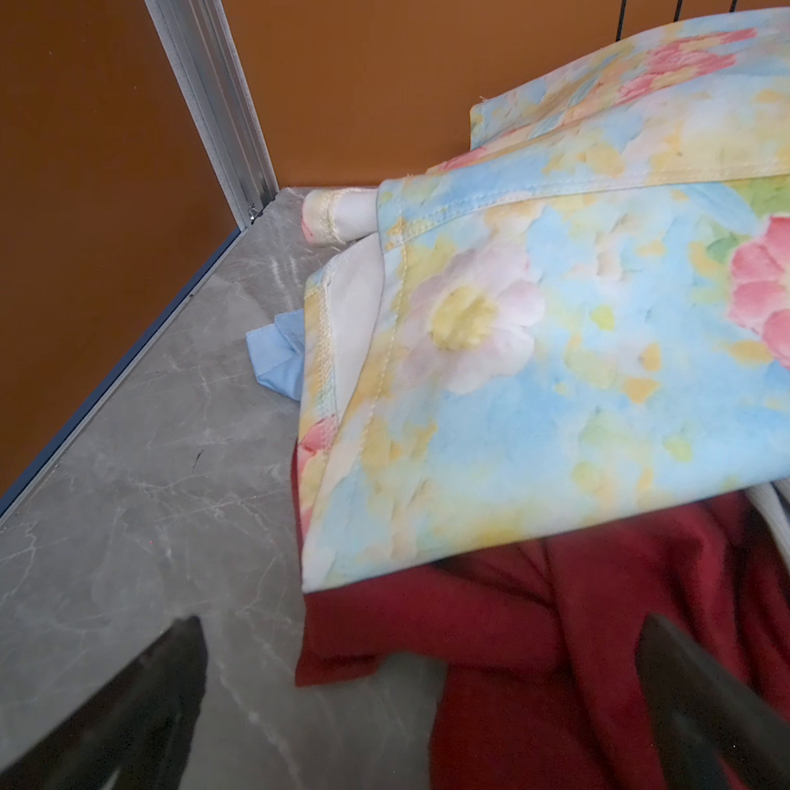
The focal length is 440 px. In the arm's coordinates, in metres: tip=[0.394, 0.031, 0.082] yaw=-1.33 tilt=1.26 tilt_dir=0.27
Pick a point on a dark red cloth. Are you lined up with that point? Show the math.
Dark red cloth: at (532, 613)
Where the gripper would land if lowered straight down: (435, 699)
Offset right in the picture ≈ 0.030 m
Offset up in the picture ≈ 0.016 m
Picture right, in the arm's axes = (cos(yaw), sin(yaw)) = (cos(-1.33), sin(-1.33)) = (0.238, -0.971)
Picture up, in the arm's axes = (-sin(yaw), cos(yaw)) = (0.971, 0.238)
Move = offset right · picture right + offset up · picture up = 0.030 · (0.238, -0.971) + 0.016 · (0.971, 0.238) = (0.023, -0.025) m
New position = tip + move = (0.394, 0.031) + (0.023, -0.025) = (0.417, 0.006) m
Length of the move = √(0.023² + (-0.025)²) = 0.034 m
Lined up (within 0.02 m)? 0.034 ≥ 0.02, so no
